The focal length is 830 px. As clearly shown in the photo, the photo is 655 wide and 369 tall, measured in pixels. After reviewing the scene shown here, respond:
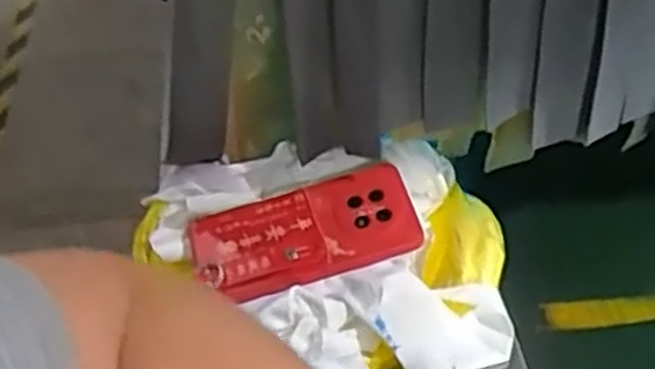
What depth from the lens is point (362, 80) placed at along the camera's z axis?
0.63m

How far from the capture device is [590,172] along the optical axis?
0.72 metres

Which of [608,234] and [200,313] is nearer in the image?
[200,313]

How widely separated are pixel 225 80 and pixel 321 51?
93 millimetres

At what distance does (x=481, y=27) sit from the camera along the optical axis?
0.59 metres

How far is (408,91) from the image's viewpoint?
619 millimetres

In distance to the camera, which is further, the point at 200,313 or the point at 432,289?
the point at 432,289

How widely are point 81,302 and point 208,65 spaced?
276 mm

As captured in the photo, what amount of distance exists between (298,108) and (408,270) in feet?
0.48

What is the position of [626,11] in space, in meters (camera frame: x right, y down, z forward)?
(0.207, -0.121, 0.582)

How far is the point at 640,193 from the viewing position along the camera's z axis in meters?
0.73

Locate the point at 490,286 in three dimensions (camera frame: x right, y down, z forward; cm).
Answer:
(12.0, 7.5, 61.2)

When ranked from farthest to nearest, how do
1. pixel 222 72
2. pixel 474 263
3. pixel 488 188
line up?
pixel 488 188
pixel 474 263
pixel 222 72

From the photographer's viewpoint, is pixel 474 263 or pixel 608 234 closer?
pixel 474 263

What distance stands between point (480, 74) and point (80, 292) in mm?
377

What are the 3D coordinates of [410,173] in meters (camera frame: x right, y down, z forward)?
(0.068, -0.009, 0.672)

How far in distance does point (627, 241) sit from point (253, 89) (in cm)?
37.5

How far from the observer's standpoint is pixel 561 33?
587mm

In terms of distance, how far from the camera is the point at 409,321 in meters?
0.58

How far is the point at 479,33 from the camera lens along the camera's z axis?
0.59m

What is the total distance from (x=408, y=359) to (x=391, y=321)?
0.03 m

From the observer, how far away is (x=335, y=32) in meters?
0.61

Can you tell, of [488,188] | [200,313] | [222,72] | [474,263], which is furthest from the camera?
[488,188]
